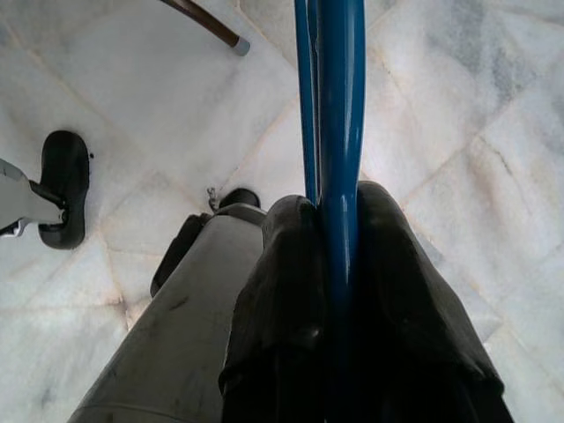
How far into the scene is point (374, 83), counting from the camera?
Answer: The distance from the camera to point (374, 83) is 608 millimeters.
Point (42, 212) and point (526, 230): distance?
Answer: A straight line from point (42, 212) to point (526, 230) would be 827 millimeters long.
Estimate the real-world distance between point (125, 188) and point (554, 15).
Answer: The distance from point (125, 188) to point (554, 15) is 805 millimeters.
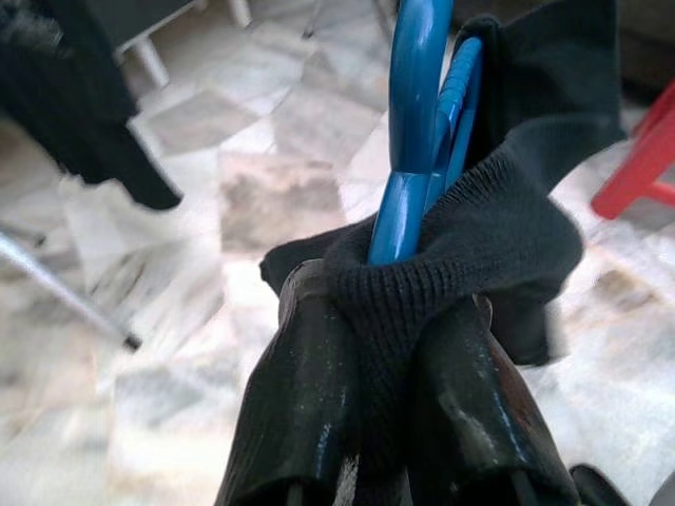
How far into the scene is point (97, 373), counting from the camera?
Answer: The distance from the camera to point (97, 373) is 896 millimeters.
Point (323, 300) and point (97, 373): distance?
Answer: A straight line from point (323, 300) to point (97, 373) would be 1009 millimeters long.
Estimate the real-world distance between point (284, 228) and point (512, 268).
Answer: The distance from point (284, 228) to point (512, 268) is 987 millimeters.
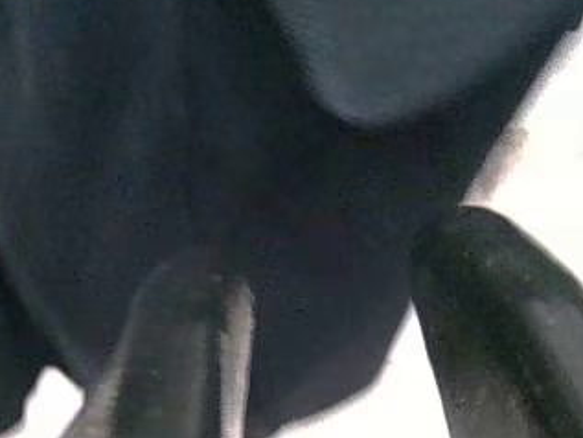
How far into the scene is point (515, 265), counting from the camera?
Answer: The distance from the camera to point (515, 265) is 78 millimeters.
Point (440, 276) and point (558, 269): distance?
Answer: A straight line from point (440, 276) to point (558, 269) would be 14 millimeters long.
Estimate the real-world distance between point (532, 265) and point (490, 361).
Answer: The distance from point (532, 265) to point (490, 361) is 12 millimeters.
